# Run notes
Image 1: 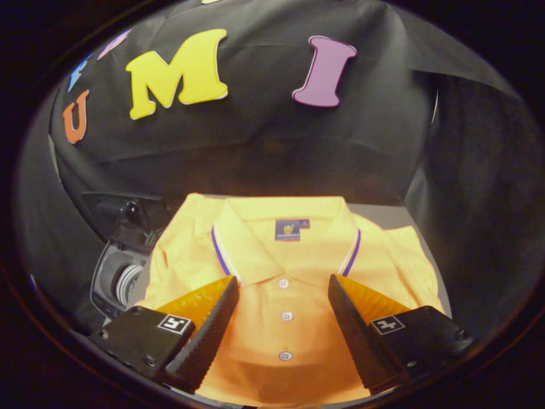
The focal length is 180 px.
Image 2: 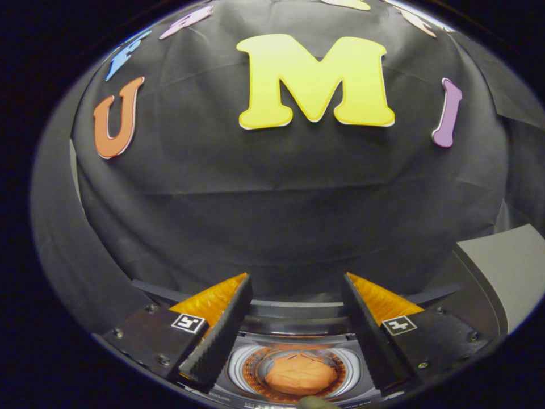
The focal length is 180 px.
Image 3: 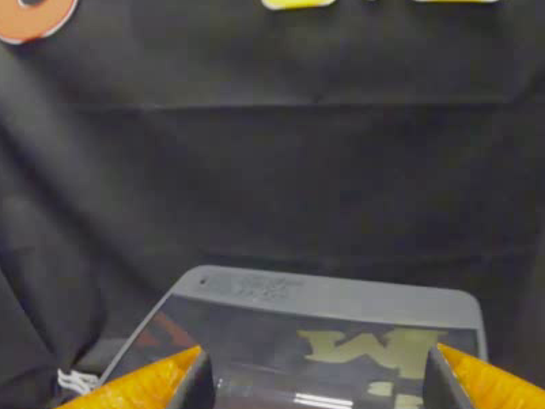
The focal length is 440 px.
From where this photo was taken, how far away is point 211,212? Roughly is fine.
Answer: Close to 32 in.
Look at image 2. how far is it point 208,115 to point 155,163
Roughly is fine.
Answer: I get 9 in.
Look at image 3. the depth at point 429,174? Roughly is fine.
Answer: 26 in.
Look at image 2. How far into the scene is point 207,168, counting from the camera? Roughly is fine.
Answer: I'd say 17 in.
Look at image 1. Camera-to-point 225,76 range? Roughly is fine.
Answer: The camera is 14 in from point 225,76.
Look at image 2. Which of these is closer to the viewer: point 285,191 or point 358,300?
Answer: Point 358,300, by the look of it.
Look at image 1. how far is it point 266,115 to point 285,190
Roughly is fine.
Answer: I get 12 in.
